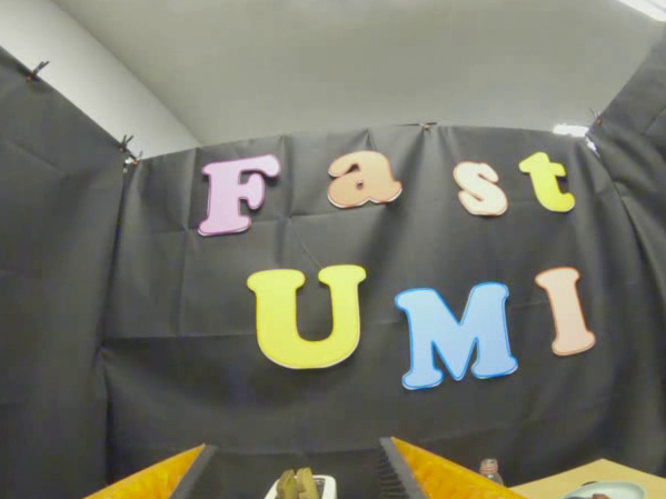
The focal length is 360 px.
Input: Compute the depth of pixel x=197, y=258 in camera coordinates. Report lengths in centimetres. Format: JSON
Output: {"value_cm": 109.8}
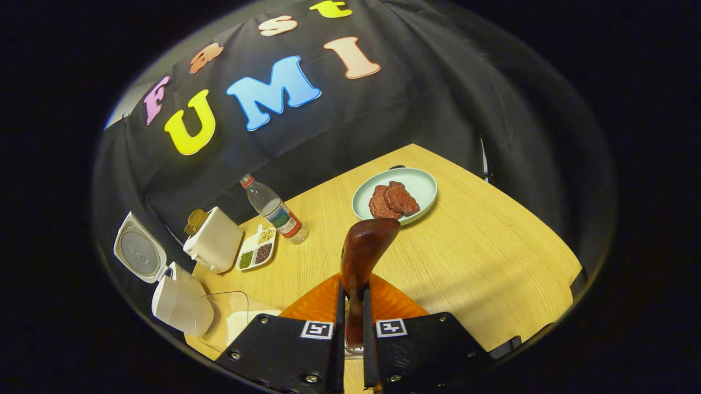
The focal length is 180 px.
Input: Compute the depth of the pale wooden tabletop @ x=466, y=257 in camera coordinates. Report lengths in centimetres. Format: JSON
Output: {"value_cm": 22.6}
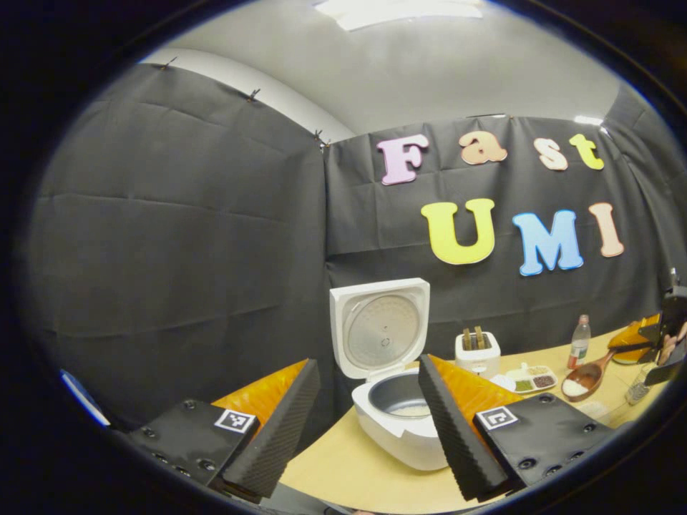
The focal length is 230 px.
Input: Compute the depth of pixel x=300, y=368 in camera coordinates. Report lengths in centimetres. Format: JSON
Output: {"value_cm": 13.0}
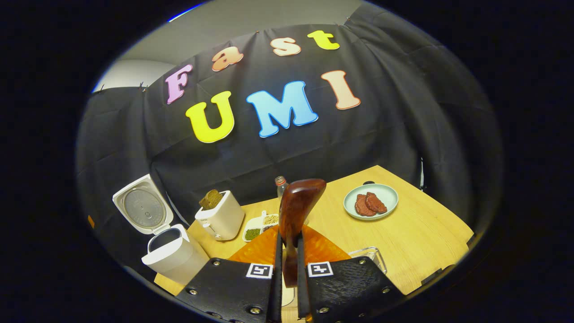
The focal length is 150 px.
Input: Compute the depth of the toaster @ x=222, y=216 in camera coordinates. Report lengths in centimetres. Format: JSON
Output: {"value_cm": 47.9}
